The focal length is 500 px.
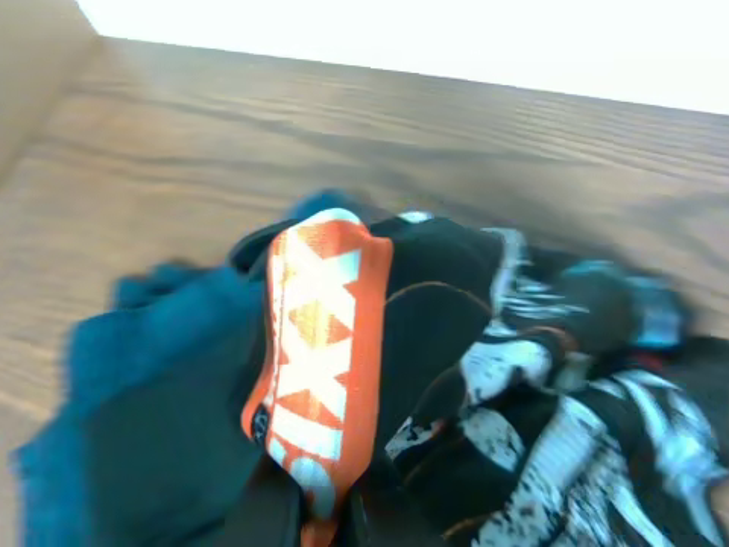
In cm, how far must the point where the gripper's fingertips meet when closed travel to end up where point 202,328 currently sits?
19.5

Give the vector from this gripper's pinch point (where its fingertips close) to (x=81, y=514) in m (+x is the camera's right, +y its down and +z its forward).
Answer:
(-0.139, 0.092, 0.149)

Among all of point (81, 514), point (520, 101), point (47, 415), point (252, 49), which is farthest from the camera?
point (252, 49)

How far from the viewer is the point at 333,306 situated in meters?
0.07

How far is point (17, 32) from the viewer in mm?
415

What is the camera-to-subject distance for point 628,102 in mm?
392

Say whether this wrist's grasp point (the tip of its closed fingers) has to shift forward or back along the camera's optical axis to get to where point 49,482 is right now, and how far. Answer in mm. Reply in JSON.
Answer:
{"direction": "forward", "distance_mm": 177}

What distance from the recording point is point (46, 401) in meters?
0.33

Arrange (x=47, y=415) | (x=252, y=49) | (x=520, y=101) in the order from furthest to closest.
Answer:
(x=252, y=49)
(x=520, y=101)
(x=47, y=415)

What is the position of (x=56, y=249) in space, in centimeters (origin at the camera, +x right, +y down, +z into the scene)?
(-25.2, -1.9, 38.2)

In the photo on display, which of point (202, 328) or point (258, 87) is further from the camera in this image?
point (258, 87)

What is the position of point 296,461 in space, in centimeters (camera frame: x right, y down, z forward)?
(-1.0, 2.8, 7.2)

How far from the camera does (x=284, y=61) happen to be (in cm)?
45.1

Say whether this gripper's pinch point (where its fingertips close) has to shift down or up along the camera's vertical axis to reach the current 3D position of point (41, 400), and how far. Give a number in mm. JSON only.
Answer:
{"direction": "down", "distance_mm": 55}

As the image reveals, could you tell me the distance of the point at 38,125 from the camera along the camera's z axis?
450 millimetres

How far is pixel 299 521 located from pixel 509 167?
0.35m

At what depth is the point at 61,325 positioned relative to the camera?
35.1 cm

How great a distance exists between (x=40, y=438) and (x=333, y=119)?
0.32 metres

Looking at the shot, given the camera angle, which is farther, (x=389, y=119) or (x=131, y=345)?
(x=389, y=119)

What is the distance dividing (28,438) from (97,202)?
19.2 centimetres

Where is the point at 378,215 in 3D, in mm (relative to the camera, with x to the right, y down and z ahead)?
(10, -43, 369)

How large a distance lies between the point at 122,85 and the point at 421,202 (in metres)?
0.32

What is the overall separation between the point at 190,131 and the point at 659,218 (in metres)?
0.37

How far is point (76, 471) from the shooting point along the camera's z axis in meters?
0.25

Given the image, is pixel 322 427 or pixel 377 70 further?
pixel 377 70

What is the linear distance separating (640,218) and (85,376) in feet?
1.19

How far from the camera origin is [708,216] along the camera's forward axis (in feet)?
1.13
